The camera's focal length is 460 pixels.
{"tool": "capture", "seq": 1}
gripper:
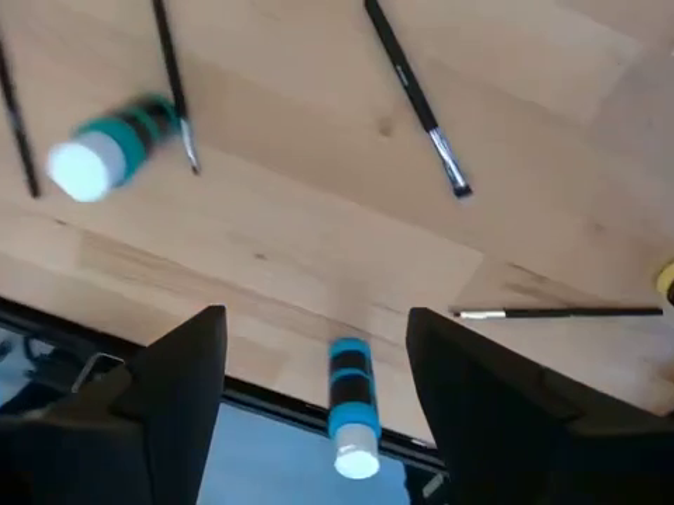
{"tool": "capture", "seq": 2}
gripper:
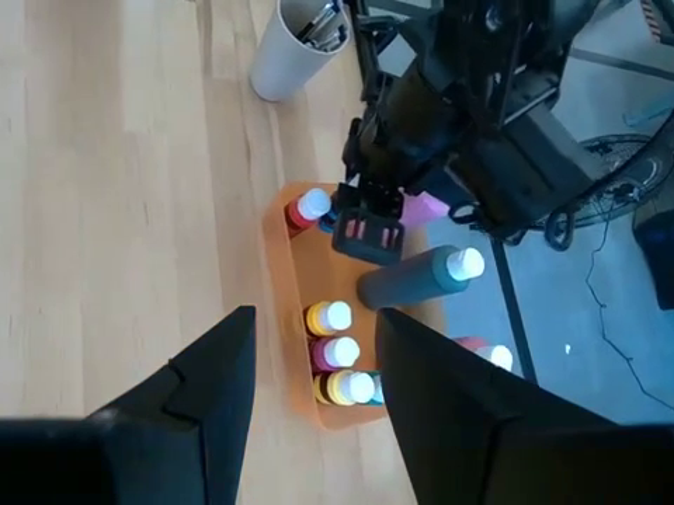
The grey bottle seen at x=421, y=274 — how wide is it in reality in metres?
Something like 0.048 m.

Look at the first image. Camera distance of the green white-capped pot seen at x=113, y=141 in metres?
About 0.207 m.

